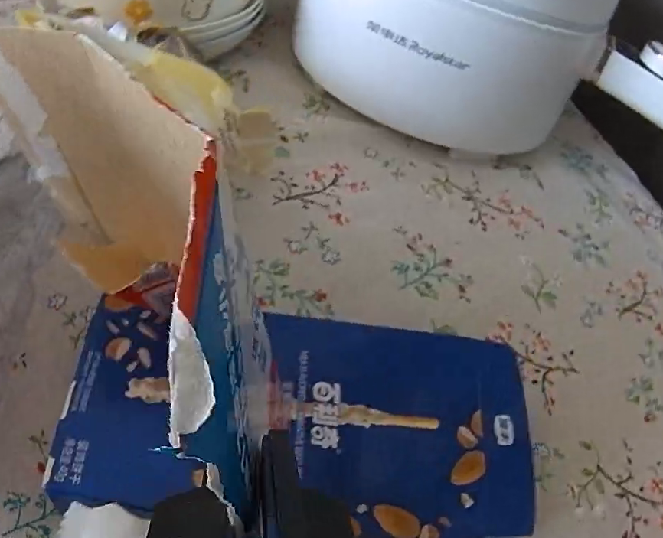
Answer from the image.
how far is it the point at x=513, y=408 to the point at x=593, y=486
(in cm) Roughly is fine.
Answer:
A string stretched from the point at x=513, y=408 to the point at x=593, y=486 would measure 7 cm.
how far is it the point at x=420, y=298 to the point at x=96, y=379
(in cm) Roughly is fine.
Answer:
A string stretched from the point at x=420, y=298 to the point at x=96, y=379 would measure 17 cm.
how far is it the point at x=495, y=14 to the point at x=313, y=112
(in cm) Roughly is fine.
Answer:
A string stretched from the point at x=495, y=14 to the point at x=313, y=112 would measure 15 cm.
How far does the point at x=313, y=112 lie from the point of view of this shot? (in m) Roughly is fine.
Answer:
The camera is separated from the point at x=313, y=112 by 0.38 m.
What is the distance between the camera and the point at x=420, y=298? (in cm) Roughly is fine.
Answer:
The point at x=420, y=298 appears at a camera distance of 28 cm.
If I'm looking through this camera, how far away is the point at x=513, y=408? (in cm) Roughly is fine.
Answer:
The point at x=513, y=408 lies at roughly 22 cm from the camera.
